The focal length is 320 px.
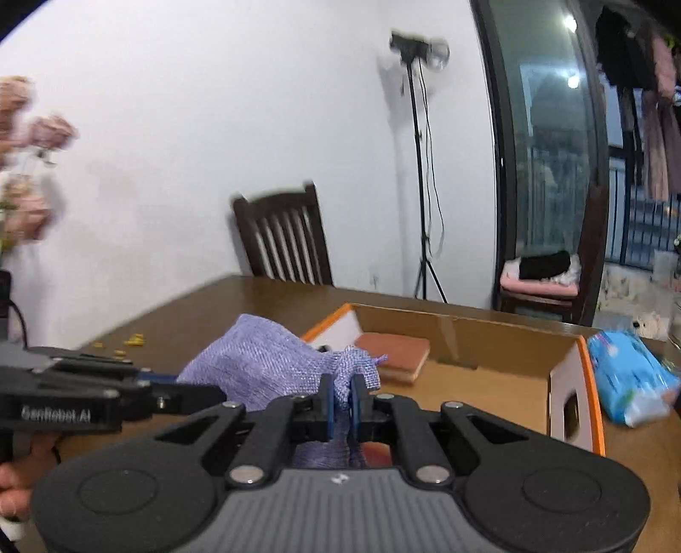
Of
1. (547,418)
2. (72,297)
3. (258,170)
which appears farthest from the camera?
(258,170)

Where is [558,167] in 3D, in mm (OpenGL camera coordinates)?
(1249, 806, -1374)

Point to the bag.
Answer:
[264, 366]

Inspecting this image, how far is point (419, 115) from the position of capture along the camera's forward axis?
1.479 meters

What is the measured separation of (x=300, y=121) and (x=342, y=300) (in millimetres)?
849

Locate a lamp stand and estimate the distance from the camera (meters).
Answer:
(421, 170), 1.528 meters

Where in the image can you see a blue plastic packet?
(625, 374)

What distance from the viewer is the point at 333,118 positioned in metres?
1.241

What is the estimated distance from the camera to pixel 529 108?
1.293 meters

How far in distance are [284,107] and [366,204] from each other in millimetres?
701

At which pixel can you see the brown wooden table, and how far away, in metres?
(255, 297), 0.735 metres

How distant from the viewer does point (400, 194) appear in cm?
183.4

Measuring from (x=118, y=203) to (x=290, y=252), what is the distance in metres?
0.619

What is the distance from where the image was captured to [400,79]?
1481mm

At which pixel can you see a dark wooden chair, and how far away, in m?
[285, 238], 1.079 m

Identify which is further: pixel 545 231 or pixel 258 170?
pixel 545 231

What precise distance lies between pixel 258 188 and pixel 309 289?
48.6cm

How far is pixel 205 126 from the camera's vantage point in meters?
0.770

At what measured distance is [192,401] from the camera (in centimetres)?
13.2

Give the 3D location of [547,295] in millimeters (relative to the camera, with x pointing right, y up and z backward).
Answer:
(953, 57, -1244)

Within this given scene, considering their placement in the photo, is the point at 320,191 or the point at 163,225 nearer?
the point at 163,225

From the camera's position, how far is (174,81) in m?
0.634

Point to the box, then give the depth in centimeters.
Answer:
(468,336), 39.3 centimeters
